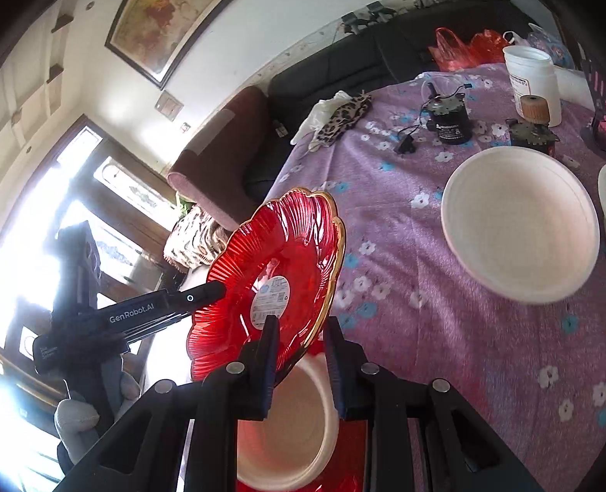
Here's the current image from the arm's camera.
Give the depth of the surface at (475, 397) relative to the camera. Maybe 118 mm.
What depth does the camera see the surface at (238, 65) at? Roughly 1385 mm from the viewpoint.
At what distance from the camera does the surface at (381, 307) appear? 221 mm.
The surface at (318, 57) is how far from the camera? Roughly 1099 mm.
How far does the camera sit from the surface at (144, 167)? Its depth is about 2593 mm.
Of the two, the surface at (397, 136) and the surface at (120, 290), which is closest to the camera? The surface at (397, 136), I think.
